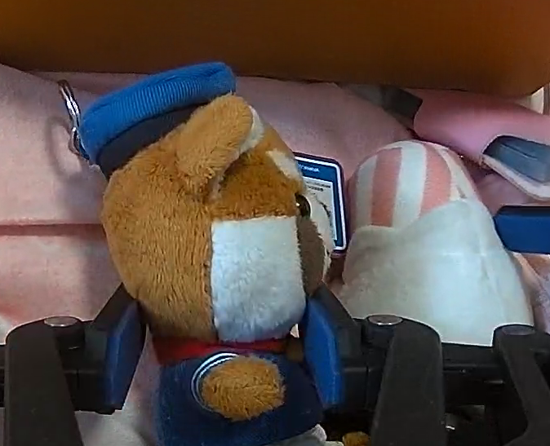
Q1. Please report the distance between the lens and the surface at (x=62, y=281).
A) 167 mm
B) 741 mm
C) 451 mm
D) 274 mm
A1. A) 167 mm

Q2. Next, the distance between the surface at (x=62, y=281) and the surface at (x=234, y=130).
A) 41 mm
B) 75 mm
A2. B) 75 mm

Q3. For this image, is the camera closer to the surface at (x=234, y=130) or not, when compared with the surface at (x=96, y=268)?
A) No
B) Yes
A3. B) Yes

